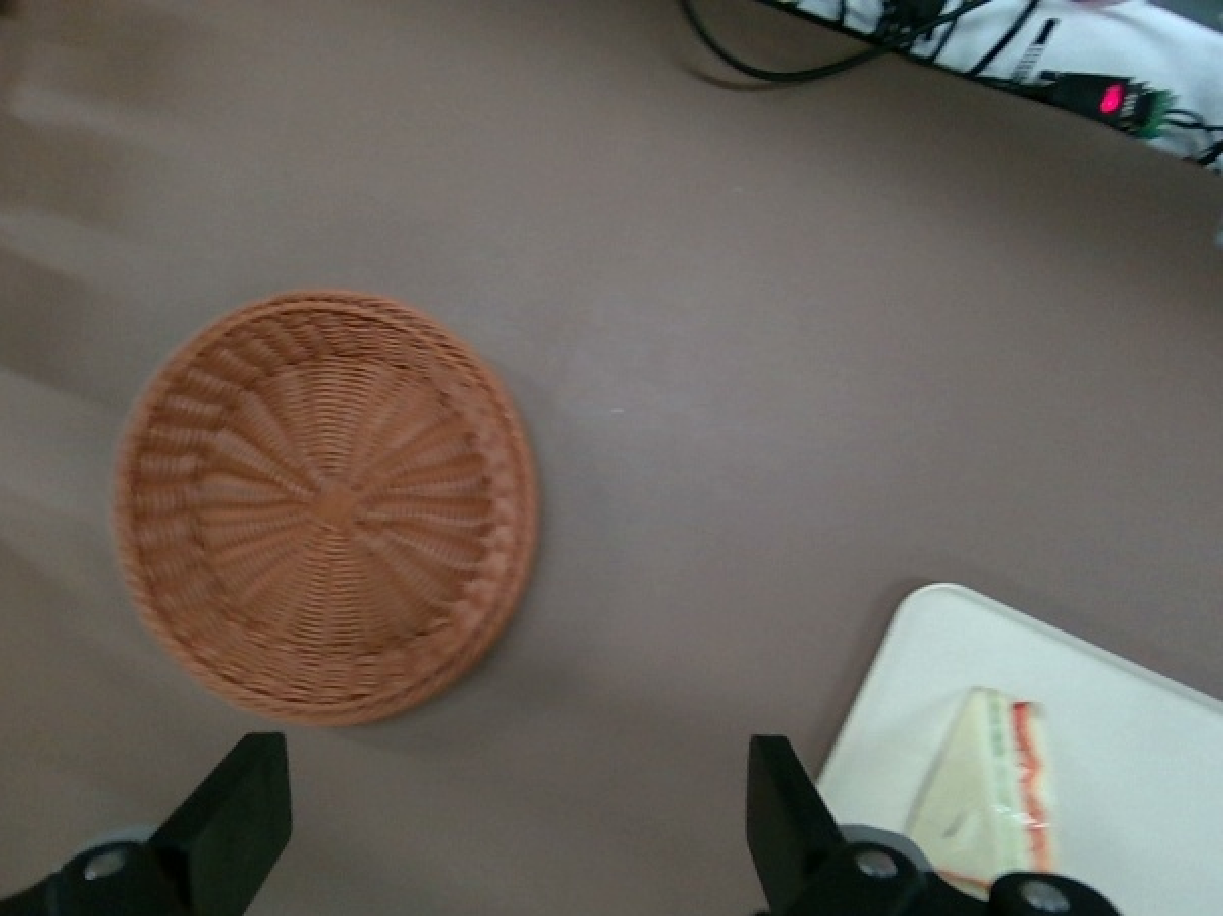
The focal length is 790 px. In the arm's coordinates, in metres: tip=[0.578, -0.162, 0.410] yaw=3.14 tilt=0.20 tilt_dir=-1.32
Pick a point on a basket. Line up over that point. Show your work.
Basket: pixel (325, 505)
Where the gripper would land: (592, 580)
Offset right in the picture: about -0.192 m
Offset up in the picture: about 0.058 m
Picture right, in the arm's axes = (cos(yaw), sin(yaw)) = (cos(3.14), sin(3.14)) = (-1.000, 0.002)
Picture up, in the arm's axes = (-sin(yaw), cos(yaw)) = (-0.002, -1.000)
Move = offset right * picture right + offset up * picture up = -0.192 * (-1.000, 0.002) + 0.058 * (-0.002, -1.000) = (0.192, -0.058) m
Target = tip + move = (0.578, -0.162) + (0.192, -0.058) = (0.770, -0.220) m
Length of the move = sqrt(0.192^2 + (-0.058)^2) = 0.201 m
Already lined up (within 0.02 m)? 0.201 >= 0.02, so no
